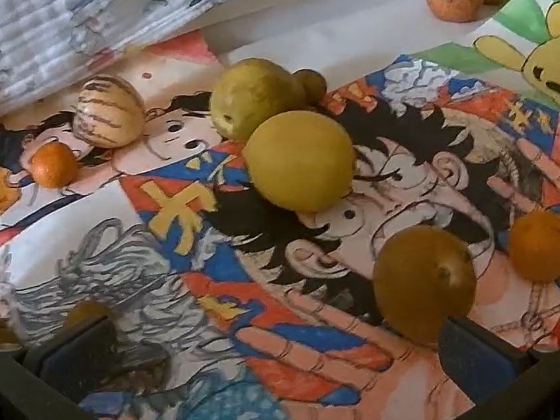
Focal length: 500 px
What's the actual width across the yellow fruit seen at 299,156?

The real width of the yellow fruit seen at 299,156 is roughly 2 in.

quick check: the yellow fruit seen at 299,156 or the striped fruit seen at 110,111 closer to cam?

For the yellow fruit seen at 299,156 versus the striped fruit seen at 110,111, closer to the camera is the yellow fruit.

